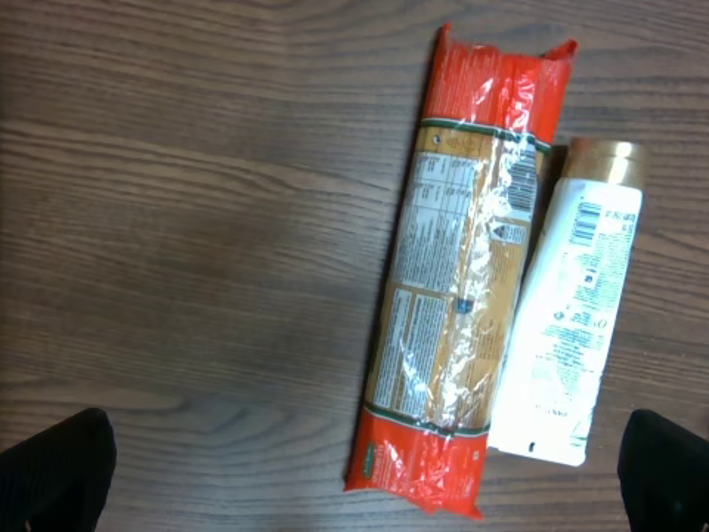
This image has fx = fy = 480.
Does the tube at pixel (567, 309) span less than 4.9 inches in width? Answer yes or no. Yes
which way would the tube have to go, left or right, to be in the middle of the frame horizontally? Left
